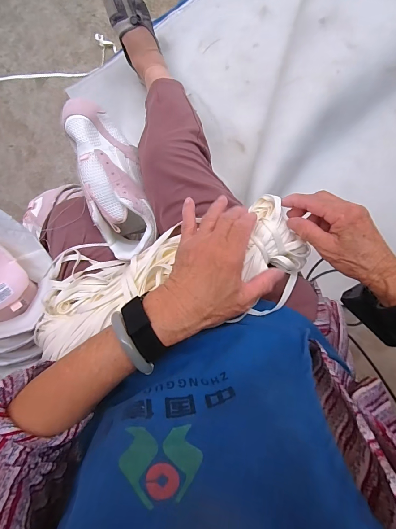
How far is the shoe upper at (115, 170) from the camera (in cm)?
44.0
